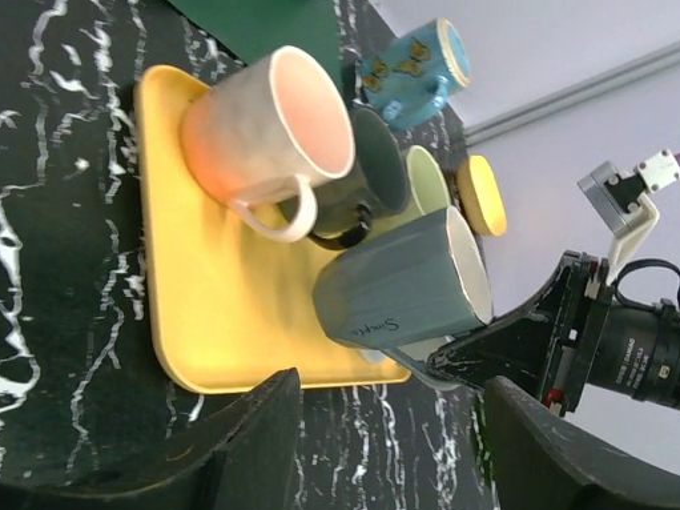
If the camera had to dodge the yellow tray seen at <230, 289>, which way should it dodge, right or left?
=> right
If this photo were flipped left to right, which half would the part of the yellow tray seen at <230, 289> appear in, left or right?
=> right
